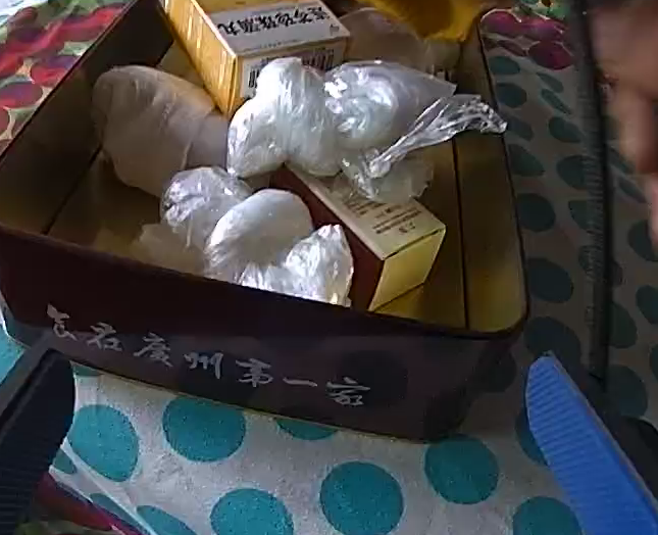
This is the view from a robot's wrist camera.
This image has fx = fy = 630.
(1) From where this photo was taken, how far away is the surface at 101,138, in cm?
Solution: Its depth is about 22.3 cm.
(2) From where this photo was taken, how far away is the surface at 329,266, in cm?
Solution: Its depth is about 17.9 cm.
(3) From where this photo was taken, how far away is the surface at 433,17, in cm?
Solution: Its depth is about 22.1 cm.
(4) From where this photo was taken, how far away is the surface at 195,508, in cm?
Solution: Its depth is about 17.2 cm.
(5) From where this photo was taken, how far away is the surface at 181,127, in cm?
Solution: Its depth is about 21.4 cm.
(6) From where this photo was taken, how far away is the surface at 22,181, in cm?
Solution: Its depth is about 18.3 cm.
(7) What distance separates the surface at 13,416 from the camera, in cm?
Solution: 8.8 cm, roughly.
(8) How far is the surface at 195,508 to the surface at 22,181, in cm?
Solution: approx 11.5 cm
